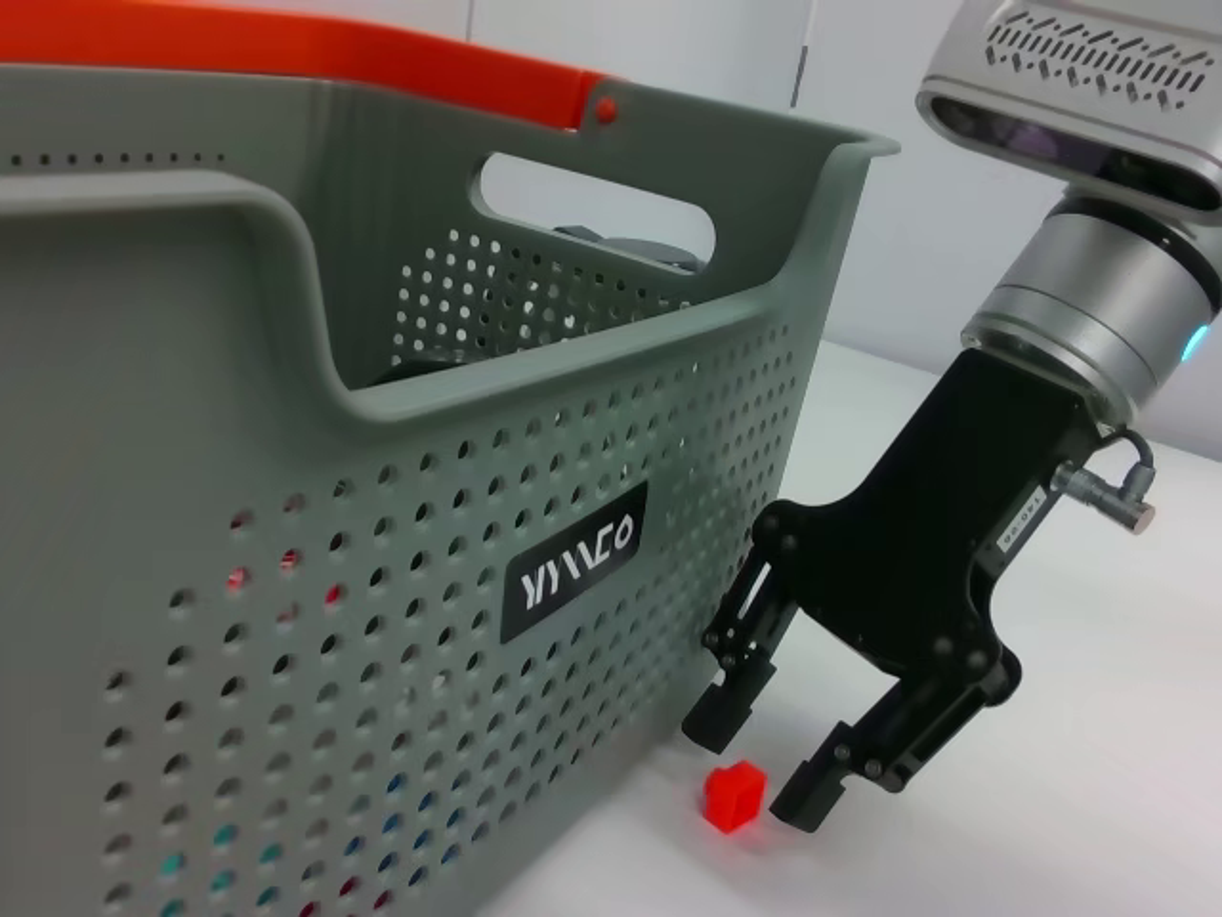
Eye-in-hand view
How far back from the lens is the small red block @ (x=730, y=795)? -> 34.7 centimetres
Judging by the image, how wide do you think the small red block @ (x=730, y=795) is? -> 1.8 centimetres
